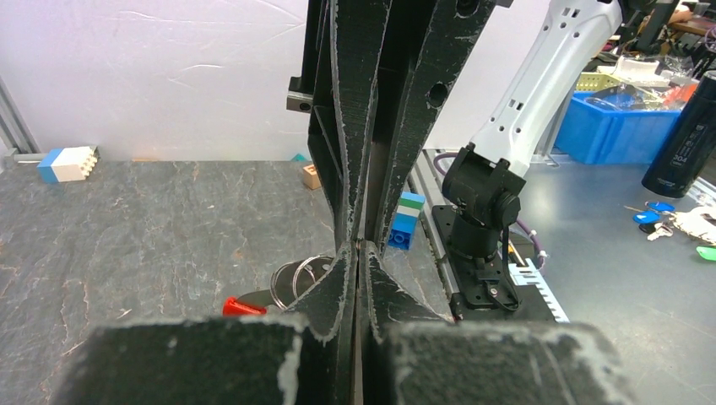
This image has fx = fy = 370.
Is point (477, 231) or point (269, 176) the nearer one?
point (477, 231)
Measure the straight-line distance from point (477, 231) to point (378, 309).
around 0.404 meters
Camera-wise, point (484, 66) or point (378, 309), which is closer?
point (378, 309)
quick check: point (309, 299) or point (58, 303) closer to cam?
point (309, 299)
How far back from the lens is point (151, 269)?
around 0.460 meters
